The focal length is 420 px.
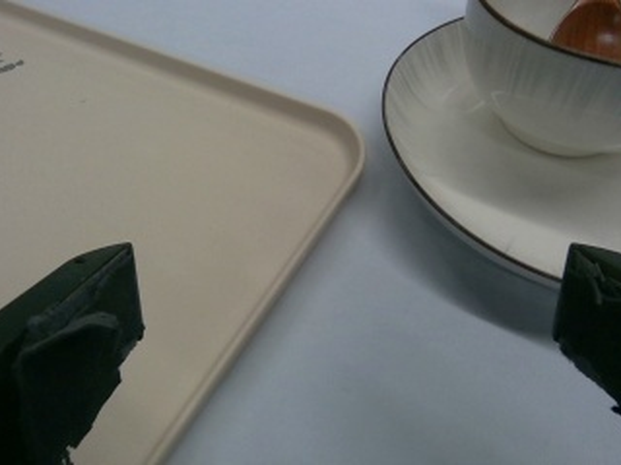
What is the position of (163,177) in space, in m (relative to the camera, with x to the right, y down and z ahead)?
(-0.075, -0.029, 0.217)

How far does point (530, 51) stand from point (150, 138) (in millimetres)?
188

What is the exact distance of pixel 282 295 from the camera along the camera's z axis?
0.178 metres

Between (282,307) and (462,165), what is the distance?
11.0cm

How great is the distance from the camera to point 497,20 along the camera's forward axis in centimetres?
15.4

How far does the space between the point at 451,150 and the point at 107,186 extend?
6.86 inches

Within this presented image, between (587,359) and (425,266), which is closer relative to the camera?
(587,359)

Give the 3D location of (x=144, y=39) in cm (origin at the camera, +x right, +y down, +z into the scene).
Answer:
(-11.7, -13.7, 29.6)

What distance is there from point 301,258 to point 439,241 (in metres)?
0.062

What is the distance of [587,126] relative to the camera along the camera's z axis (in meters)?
0.157

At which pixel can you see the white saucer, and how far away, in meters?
(482, 183), 0.197 meters

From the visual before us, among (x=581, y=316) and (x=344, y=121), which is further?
(x=344, y=121)

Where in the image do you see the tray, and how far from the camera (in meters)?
(140,194), 0.211 meters

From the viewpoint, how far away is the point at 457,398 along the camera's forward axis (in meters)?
0.152

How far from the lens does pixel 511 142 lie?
210 millimetres

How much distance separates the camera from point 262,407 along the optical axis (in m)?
0.153

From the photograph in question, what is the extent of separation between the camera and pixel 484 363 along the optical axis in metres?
0.158

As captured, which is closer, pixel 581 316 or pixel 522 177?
pixel 581 316

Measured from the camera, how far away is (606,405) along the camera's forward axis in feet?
0.487
